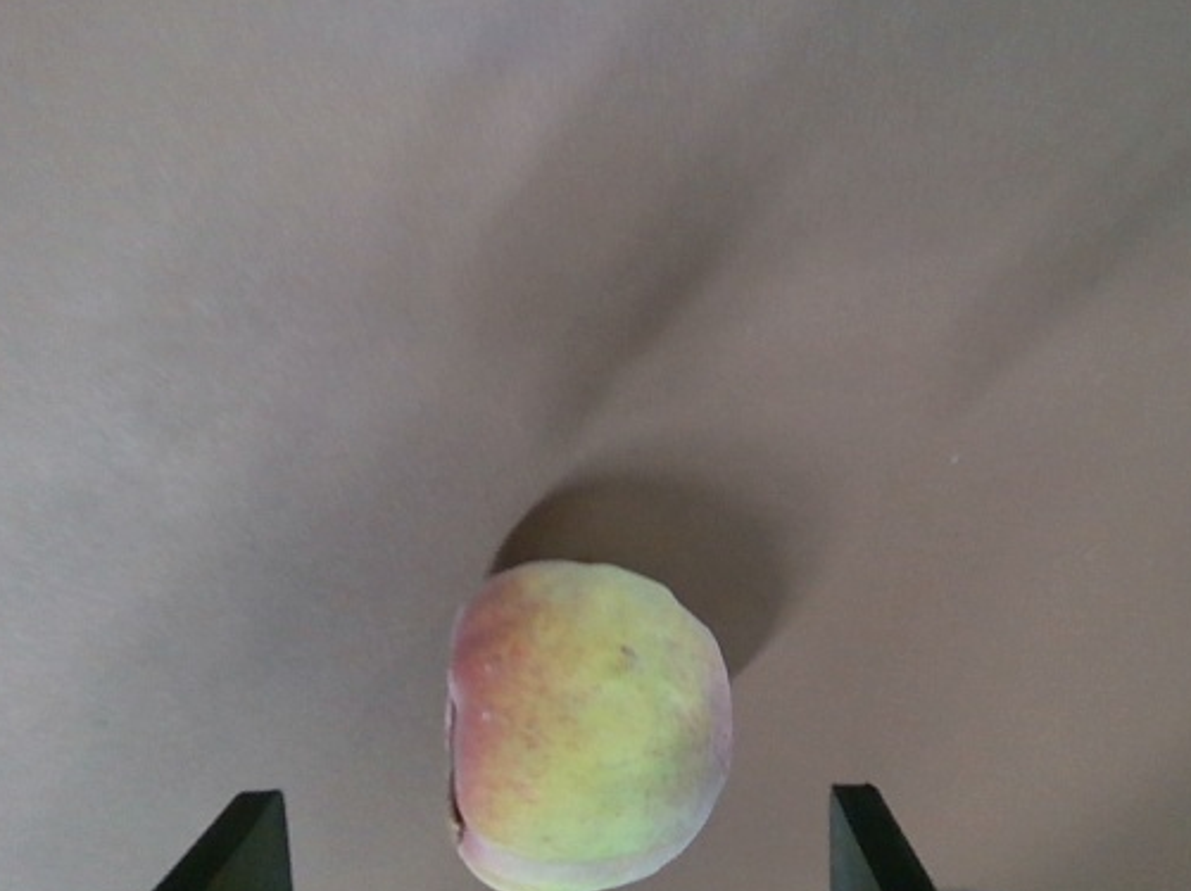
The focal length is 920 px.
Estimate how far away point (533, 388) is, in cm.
22.7
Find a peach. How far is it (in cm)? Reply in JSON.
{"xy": [585, 730], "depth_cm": 20.1}
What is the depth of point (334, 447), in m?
0.230
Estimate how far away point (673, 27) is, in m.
0.192
